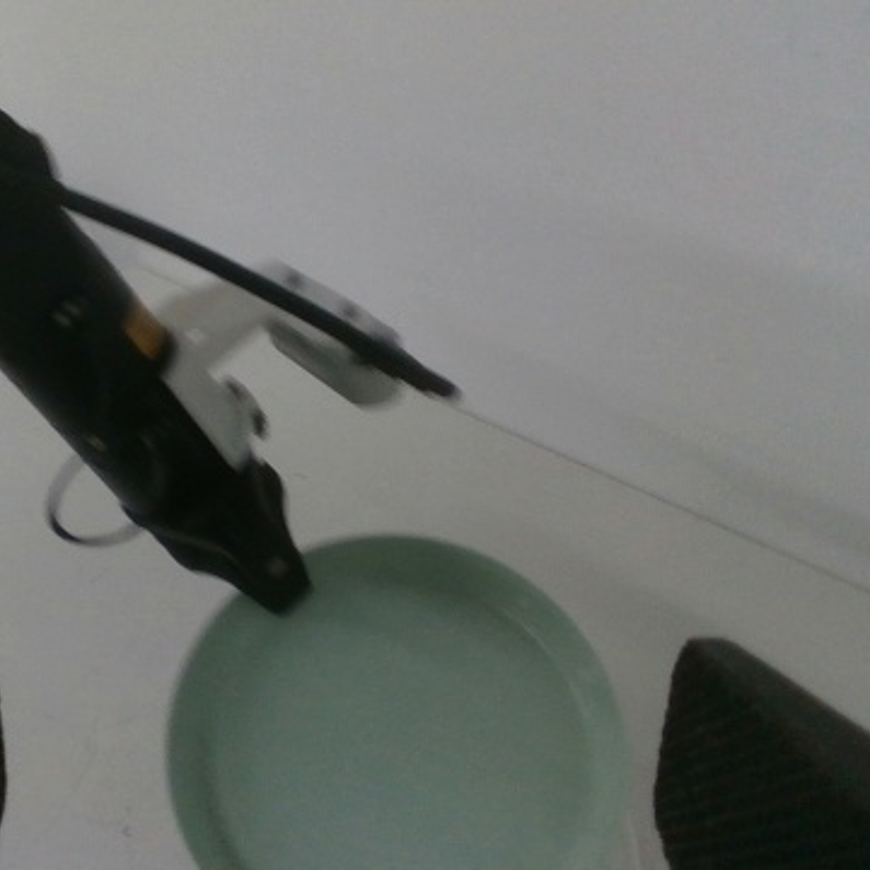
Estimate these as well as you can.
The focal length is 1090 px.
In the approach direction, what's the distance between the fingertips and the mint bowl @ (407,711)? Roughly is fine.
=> Roughly 304 millimetres ahead of the tips.
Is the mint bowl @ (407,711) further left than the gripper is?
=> no
